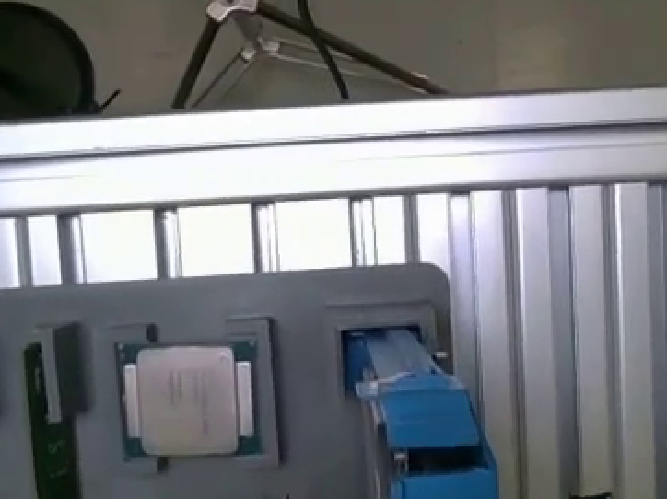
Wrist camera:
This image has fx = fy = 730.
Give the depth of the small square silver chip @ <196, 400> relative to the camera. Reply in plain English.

About 278 mm.

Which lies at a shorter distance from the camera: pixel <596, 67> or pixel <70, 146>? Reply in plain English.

Pixel <70, 146>, by the look of it.

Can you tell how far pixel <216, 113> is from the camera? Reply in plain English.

It's about 299 mm away.

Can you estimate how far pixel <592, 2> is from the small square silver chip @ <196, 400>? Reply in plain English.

About 1027 mm apart.

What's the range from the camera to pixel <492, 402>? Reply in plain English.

Approximately 293 mm.

